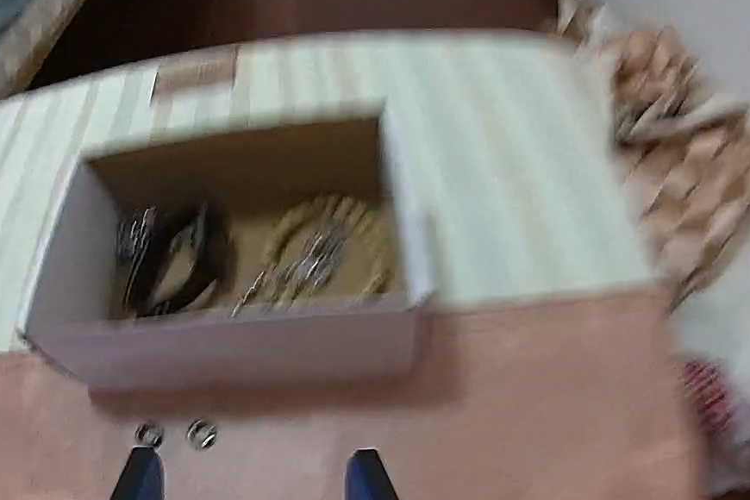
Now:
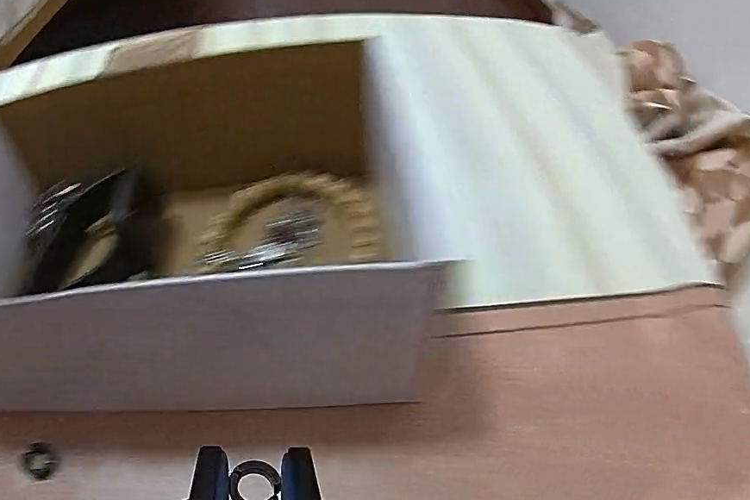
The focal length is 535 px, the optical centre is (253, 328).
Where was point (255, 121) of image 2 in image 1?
[293, 167]
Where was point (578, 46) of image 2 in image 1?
[560, 67]
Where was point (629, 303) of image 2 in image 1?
[576, 303]
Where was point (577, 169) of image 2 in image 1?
[547, 189]
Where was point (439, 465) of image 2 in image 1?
[426, 420]
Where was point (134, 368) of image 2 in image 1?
[222, 360]
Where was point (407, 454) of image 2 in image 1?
[405, 413]
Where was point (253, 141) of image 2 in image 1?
[292, 180]
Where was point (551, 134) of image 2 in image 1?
[529, 157]
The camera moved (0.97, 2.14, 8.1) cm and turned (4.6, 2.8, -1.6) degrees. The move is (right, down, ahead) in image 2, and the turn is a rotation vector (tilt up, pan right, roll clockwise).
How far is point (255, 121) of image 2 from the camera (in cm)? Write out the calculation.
Match in image 1: (293, 167)
Lens distortion: too large to triangulate
Estimated depth ≈ 21.4 cm
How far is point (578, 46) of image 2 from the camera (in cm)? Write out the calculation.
Match in image 1: (560, 67)
Lens distortion: too large to triangulate
Estimated depth ≈ 29.3 cm
